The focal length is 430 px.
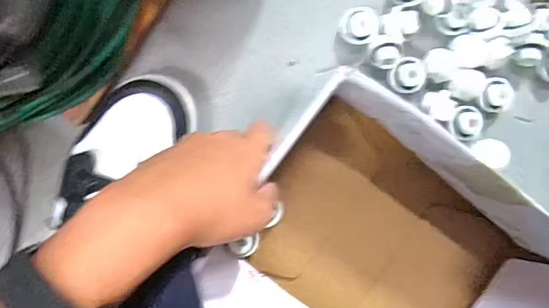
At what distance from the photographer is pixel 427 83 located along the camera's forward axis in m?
0.393

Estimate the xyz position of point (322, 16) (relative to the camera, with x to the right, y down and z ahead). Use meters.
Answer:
(0.045, -0.129, 0.392)

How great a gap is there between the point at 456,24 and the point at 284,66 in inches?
6.44

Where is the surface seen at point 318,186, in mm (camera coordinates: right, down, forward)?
(42, 29, 403)

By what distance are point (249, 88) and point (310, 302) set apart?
0.697 feet

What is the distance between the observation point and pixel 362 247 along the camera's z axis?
42.0 centimetres

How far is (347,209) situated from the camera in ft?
1.344

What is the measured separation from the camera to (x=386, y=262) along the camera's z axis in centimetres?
42.6

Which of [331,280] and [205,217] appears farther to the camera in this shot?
[331,280]

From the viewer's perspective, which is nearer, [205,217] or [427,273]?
[205,217]

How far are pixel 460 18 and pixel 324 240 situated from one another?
0.242 metres

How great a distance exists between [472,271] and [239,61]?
0.308 metres

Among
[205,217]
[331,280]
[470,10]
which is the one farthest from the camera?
[331,280]

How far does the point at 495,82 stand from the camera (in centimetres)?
39.8

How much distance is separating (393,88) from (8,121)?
322mm

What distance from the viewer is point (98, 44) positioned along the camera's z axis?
1.055ft

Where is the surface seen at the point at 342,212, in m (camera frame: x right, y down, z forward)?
(0.065, 0.055, 0.410)

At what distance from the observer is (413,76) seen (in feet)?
1.249

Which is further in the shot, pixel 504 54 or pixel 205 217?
pixel 504 54

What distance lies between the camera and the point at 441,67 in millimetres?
390

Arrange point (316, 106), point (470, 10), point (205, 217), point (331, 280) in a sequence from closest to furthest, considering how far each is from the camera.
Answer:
point (205, 217) < point (316, 106) < point (470, 10) < point (331, 280)

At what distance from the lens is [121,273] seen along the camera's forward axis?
210 millimetres

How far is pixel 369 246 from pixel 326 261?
44 millimetres
